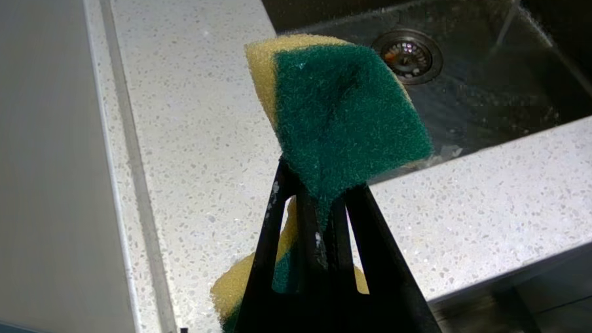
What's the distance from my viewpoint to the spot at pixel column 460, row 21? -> 30.1 inches
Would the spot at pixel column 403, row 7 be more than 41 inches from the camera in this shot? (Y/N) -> N
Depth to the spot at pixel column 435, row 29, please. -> 29.8 inches
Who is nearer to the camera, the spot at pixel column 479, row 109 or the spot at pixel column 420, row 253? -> the spot at pixel column 420, row 253
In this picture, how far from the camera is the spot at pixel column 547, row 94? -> 27.1 inches
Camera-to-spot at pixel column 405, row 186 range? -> 13.2 inches
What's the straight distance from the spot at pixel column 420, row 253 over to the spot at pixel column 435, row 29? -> 21.9 inches
